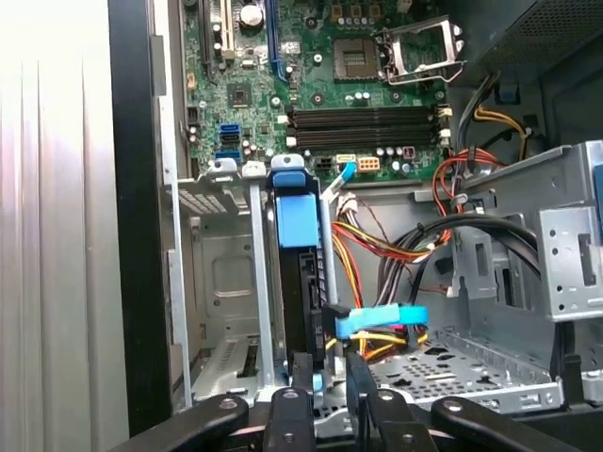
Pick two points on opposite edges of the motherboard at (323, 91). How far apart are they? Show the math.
True span ≈ 24.3 cm
Edges: (187, 91), (445, 91)
Span in the image = 445 - 187 = 258 px
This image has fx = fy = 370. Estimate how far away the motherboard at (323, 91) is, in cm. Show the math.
Depth = focal length × true span / span in the image = 370 × 24.3 / 258 = 34.8 cm
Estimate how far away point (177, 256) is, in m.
0.180
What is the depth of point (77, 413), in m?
0.327
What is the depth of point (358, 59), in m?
0.353
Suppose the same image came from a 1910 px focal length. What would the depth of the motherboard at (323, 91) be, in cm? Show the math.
Depth = focal length × true span / span in the image = 1910 × 24.3 / 258 = 179.9 cm
